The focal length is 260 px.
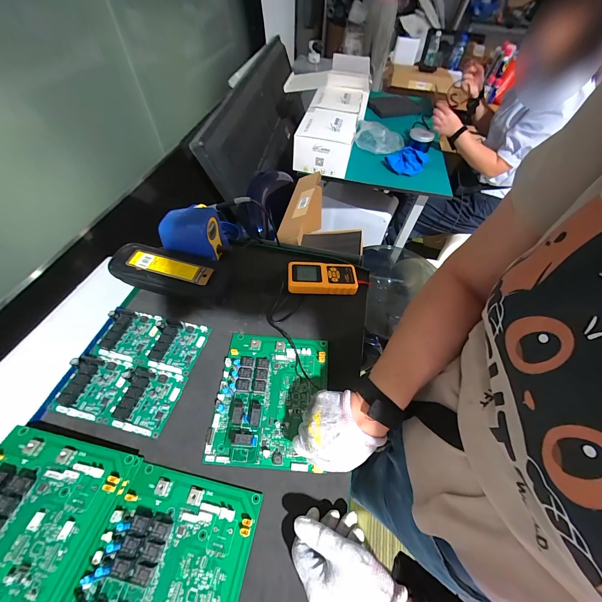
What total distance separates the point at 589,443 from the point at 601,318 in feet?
0.23

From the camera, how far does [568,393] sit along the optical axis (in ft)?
0.51

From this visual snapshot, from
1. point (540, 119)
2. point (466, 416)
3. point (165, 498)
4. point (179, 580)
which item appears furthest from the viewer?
point (540, 119)

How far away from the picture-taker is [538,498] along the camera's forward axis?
164 mm

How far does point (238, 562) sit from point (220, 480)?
0.09 metres

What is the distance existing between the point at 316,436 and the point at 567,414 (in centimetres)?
22.8

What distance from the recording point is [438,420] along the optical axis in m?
0.29

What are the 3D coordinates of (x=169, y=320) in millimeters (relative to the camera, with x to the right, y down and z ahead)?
(-242, 36, 484)

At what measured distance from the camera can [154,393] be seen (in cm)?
41.7

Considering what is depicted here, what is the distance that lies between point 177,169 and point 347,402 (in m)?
1.14

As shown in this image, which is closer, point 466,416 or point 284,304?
point 466,416

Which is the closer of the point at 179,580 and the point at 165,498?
the point at 179,580

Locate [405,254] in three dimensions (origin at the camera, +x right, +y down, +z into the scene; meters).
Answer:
(0.484, -0.216, 1.226)

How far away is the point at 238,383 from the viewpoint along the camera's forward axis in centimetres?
42.2

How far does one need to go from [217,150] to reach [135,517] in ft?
3.41

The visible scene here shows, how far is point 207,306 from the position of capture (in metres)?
0.51

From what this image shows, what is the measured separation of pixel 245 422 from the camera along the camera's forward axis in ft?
1.28

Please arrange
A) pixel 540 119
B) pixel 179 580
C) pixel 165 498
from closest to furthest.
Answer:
pixel 179 580 < pixel 165 498 < pixel 540 119

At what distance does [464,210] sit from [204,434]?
1300 mm

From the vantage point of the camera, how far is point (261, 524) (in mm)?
330

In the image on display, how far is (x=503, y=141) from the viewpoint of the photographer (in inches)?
37.65

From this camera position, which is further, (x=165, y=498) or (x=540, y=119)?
(x=540, y=119)

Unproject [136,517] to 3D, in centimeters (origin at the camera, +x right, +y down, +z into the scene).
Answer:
(-19.8, 26.0, 31.7)
